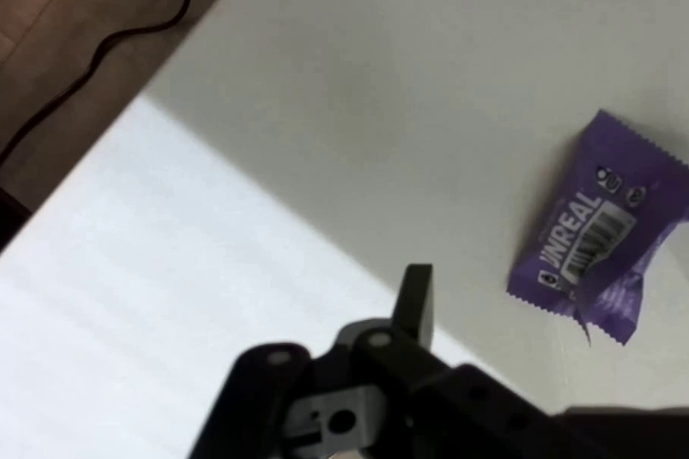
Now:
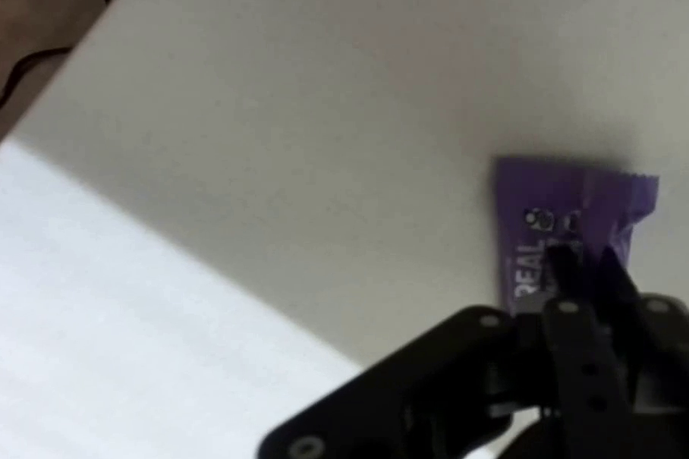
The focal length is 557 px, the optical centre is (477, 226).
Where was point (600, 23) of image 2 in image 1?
[678, 18]
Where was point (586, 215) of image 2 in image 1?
[649, 196]
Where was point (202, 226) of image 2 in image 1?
[298, 184]
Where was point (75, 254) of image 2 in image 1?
[185, 201]
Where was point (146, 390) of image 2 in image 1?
[231, 331]
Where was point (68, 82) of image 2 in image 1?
[198, 47]
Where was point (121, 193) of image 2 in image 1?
[231, 149]
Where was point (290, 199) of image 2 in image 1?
[377, 165]
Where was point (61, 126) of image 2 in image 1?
[187, 85]
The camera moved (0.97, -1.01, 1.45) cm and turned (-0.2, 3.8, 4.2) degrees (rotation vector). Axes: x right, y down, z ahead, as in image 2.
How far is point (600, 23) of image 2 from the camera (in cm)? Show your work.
Match in image 1: (678, 18)
Lens distortion: small
Without the rotation = (678, 18) rotated by (0.2, -3.8, -4.2) degrees = (622, 7)
Shift in x = 622 - 600 = 22 px
Pixels from centre = 622 - 477 = 145 px
Depth = (focal length · move right - pixels from centre · move ahead) / shift = (557 · 0.97 - 145 · 1.45) / 22 = (540.29 - 210.25) / 22 = 330.04 / 22 = 15.0 cm
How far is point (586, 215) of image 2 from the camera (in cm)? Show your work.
Match in image 1: (649, 196)
Lens distortion: small
Without the rotation = (649, 196) rotated by (0.2, -3.8, -4.2) degrees = (607, 184)
Shift in y = 184 - 215 = -31 px
Pixels from centre = 184 - 226 = -42 px
Depth = (focal length · move down - pixels from centre · move ahead) / shift = (557 · (-1.01) - (-42) · 1.45) / (-31) = (-562.57 - (-60.9)) / (-31) = -501.67 / (-31) = 16.2 cm
